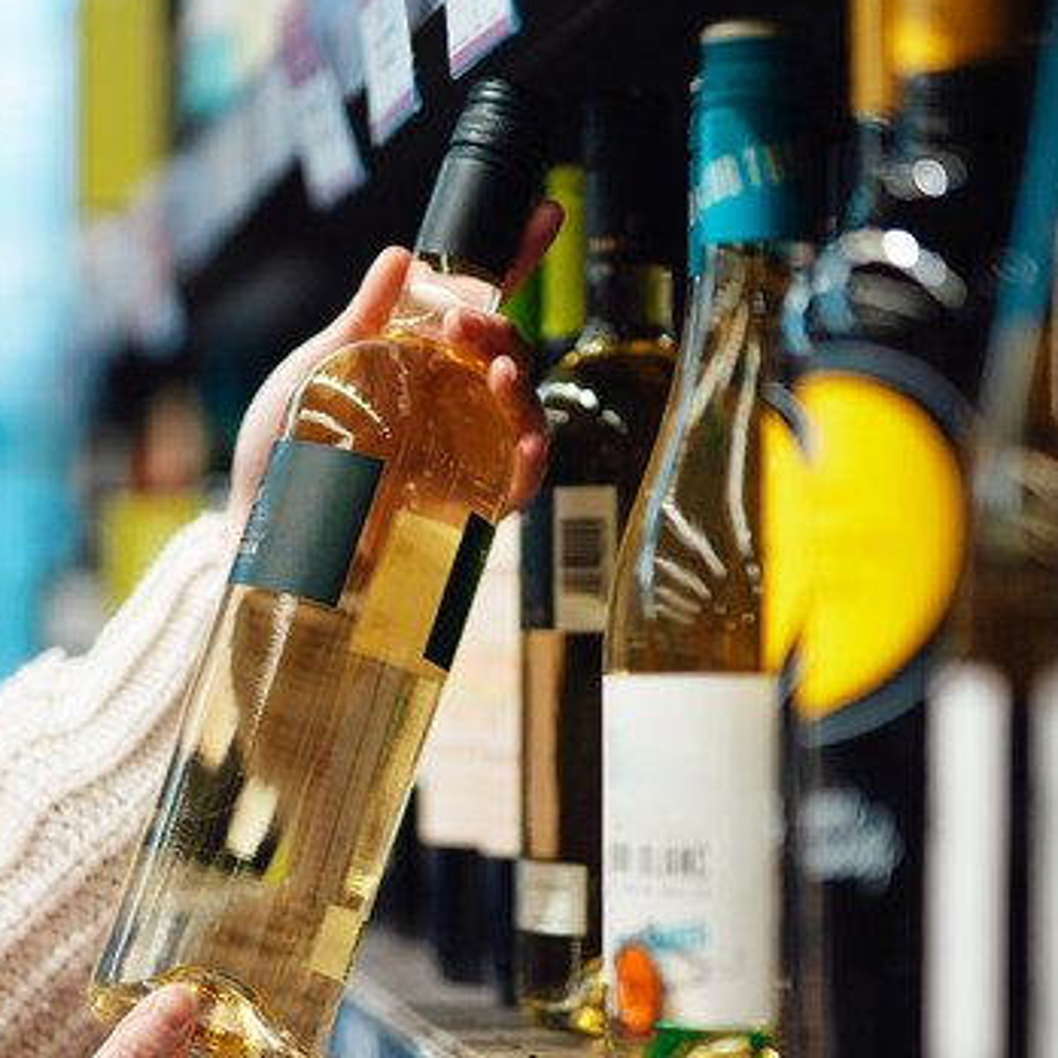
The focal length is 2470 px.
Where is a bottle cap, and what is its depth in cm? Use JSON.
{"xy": [749, 138], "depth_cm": 66.5}
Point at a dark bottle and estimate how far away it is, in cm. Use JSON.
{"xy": [579, 545], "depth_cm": 81.2}
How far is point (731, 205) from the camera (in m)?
0.674
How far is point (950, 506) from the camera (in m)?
0.566
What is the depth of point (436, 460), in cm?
77.1
